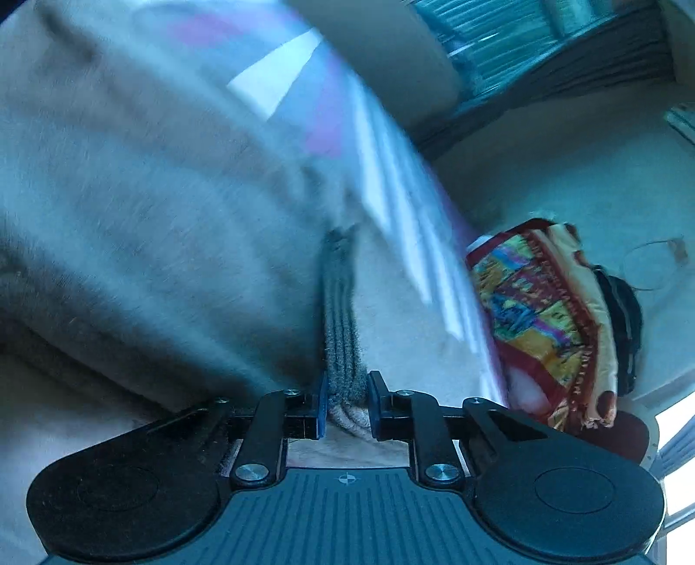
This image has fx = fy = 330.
1. How far does pixel [336, 56] lie from the point of view of this shot in centimetres? Answer in a sentence.
The estimated depth of pixel [336, 56] from the camera is 84.1 centimetres.
2. How much farther than pixel [269, 429] is pixel [449, 112] from the camera in centimetres? Answer in a sentence.
Pixel [449, 112] is farther from the camera than pixel [269, 429] by 151.3 centimetres.
3. If you measured from the camera, would pixel [286, 397] or pixel [564, 206] be closer? Answer in a sentence.
Pixel [286, 397] and pixel [564, 206] differ in depth, and the closer of them is pixel [286, 397].
4. Tell me the distance between the camera and pixel [296, 58]. Give it in centimetres. Answer in a sentence.
From the viewpoint of this photo, pixel [296, 58] is 43.9 centimetres away.
5. Under 260 centimetres from the camera, pixel [473, 214]? True or false?
True.
6. Measure how far pixel [473, 214] and pixel [296, 58] are from each other. Give it in centimetres. Answer in a sentence.
Pixel [296, 58] lies at a distance from pixel [473, 214] of about 154.1 centimetres.
